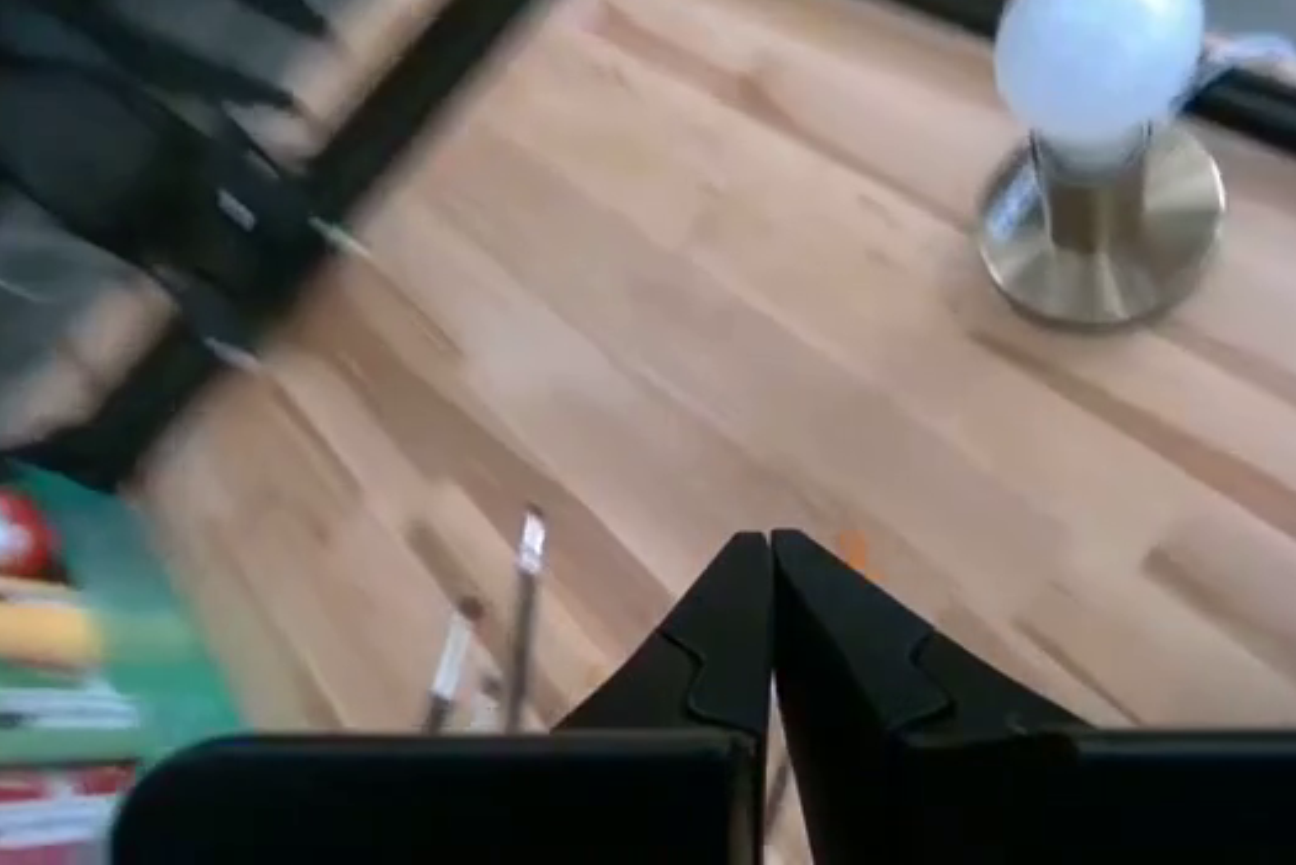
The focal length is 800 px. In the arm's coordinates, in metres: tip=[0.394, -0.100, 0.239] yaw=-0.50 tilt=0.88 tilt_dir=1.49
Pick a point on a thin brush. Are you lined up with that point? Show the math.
Thin brush: pixel (530, 545)
Where the gripper would land if lowered vertically: (1009, 698)
Offset right in the picture ≈ -0.223 m
Offset up in the picture ≈ 0.082 m
Picture right, in the arm's axes = (cos(yaw), sin(yaw)) = (cos(-0.50), sin(-0.50)) = (0.878, -0.479)
Picture up, in the arm's axes = (-sin(yaw), cos(yaw)) = (0.479, 0.878)
Move = offset right * picture right + offset up * picture up = -0.223 * (0.878, -0.479) + 0.082 * (0.479, 0.878) = (-0.157, 0.179) m
Target = tip + move = (0.394, -0.100) + (-0.157, 0.179) = (0.237, 0.079) m
Distance to move = sqrt((-0.157)^2 + 0.179^2) = 0.238 m
Lined up (within 0.02 m)? 0.238 >= 0.02, so no
